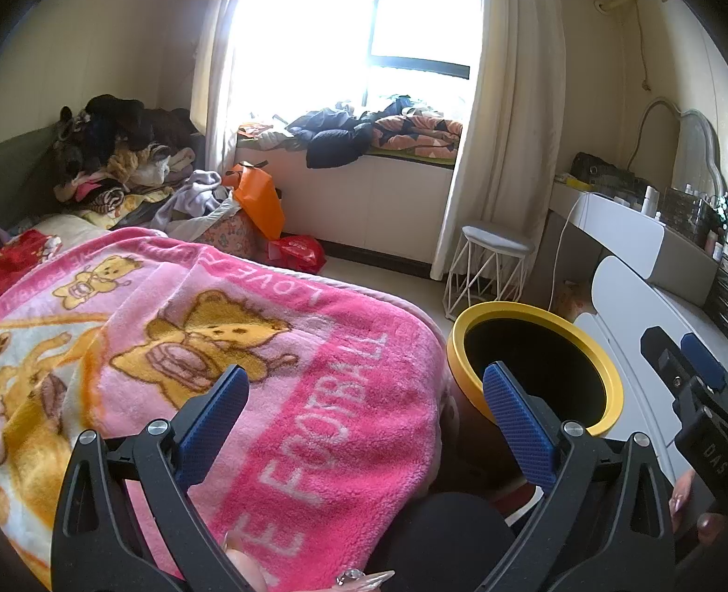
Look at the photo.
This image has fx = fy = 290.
Question: Does the point at (154, 199) or the bin at (460, 361) sit farther from the camera?
Answer: point at (154, 199)

Question: camera distance: the pink bear blanket at (250, 358) less than the point at (398, 335)?
Answer: Yes

Question: Pick the farther one: the point at (121, 306) or the point at (435, 70).
Answer: point at (435, 70)

Question: How much farther from the camera is the point at (433, 241) than the point at (476, 508)? Report lengths in inches.
Answer: 52.7

Question: Measure the bin at (460, 361) to the pink bear blanket at (250, 358), straight line. Report lengths in inches.
Answer: 9.1

